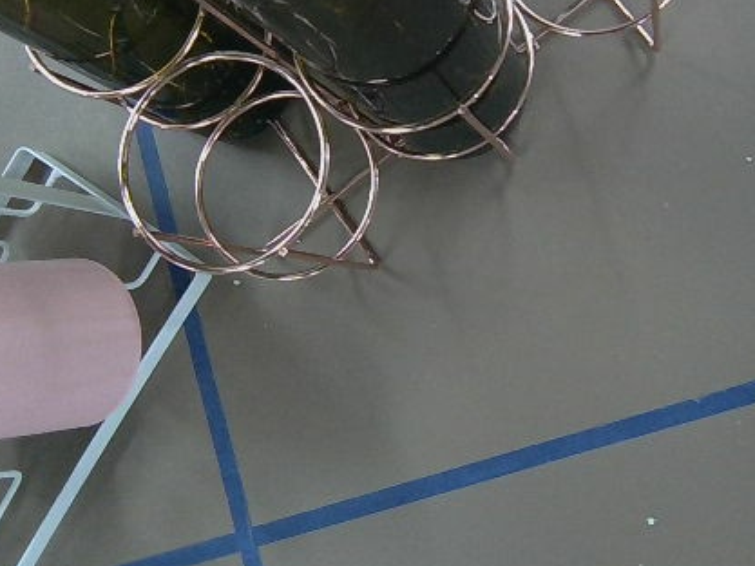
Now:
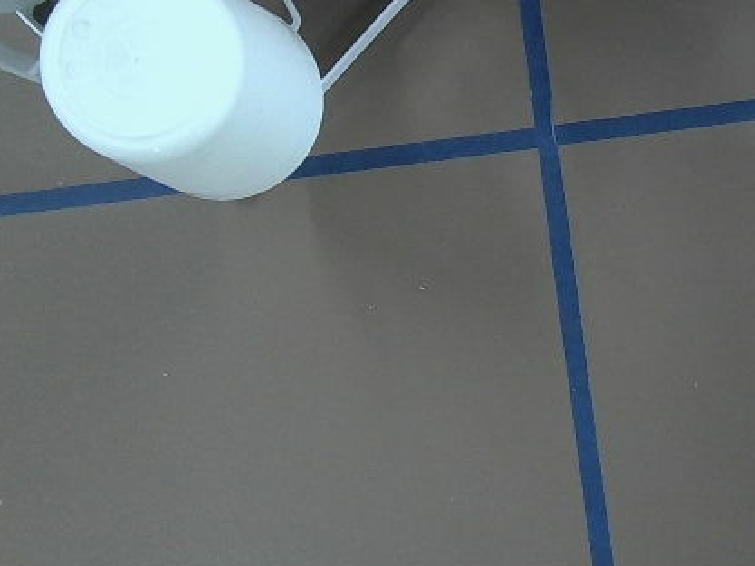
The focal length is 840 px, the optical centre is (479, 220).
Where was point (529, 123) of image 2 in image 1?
[230, 529]
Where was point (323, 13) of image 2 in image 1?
[42, 456]
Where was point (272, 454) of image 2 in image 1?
out of view
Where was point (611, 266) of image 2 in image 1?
out of view
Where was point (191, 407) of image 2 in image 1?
out of view
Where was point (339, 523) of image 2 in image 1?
out of view
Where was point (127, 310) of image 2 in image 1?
out of view
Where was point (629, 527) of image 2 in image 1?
out of view
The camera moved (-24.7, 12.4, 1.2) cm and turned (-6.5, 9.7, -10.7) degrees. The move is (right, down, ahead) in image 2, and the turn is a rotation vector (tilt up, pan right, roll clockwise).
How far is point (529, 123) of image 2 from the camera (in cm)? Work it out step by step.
In image 1: (230, 529)
Lens distortion: small
With the camera's turn undone = (230, 529) rotated by (6.5, -9.7, 10.7) degrees = (29, 377)
Shift in x = 29 − 529 = -500 px
Pixels from centre = 29 − 479 = -450 px
Depth = (focal length × move right − pixels from centre × move ahead) ÷ shift = (840 × (-24.7) − (-450) × 1.2) ÷ (-500) = (-20748 − (-540)) ÷ (-500) = -20208 ÷ (-500) = 40.4 cm
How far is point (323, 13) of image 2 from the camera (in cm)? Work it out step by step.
In image 1: (42, 456)
Lens distortion: small
With the camera's turn undone = (42, 456) rotated by (6.5, -9.7, 10.7) degrees = (-178, 271)
Shift in x = -178 − 323 = -501 px
Pixels from centre = -178 − 479 = -657 px
Depth = (focal length × move right − pixels from centre × move ahead) ÷ shift = (840 × (-24.7) − (-657) × 1.2) ÷ (-501) = (-20748 − (-788.4)) ÷ (-501) = -19959.6 ÷ (-501) = 39.8 cm
